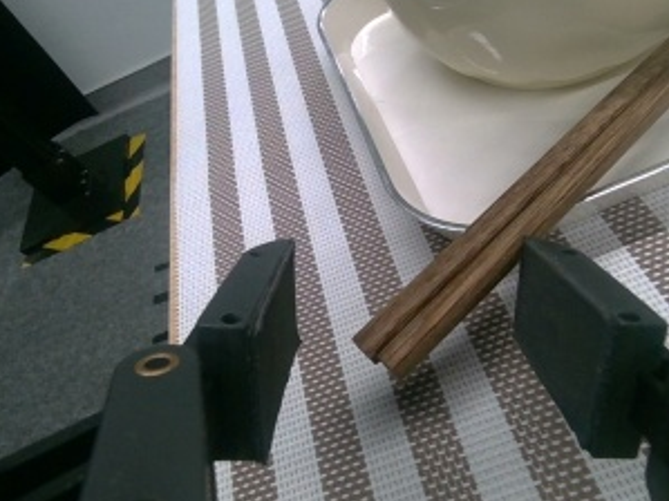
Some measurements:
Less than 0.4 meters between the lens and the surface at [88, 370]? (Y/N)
N
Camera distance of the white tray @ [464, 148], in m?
about 0.152 meters
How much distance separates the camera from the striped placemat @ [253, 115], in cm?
about 20.4 centimeters
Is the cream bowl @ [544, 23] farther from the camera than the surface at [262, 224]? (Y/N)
N
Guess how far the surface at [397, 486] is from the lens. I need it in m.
about 0.107 meters
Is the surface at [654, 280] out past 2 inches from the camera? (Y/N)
Y
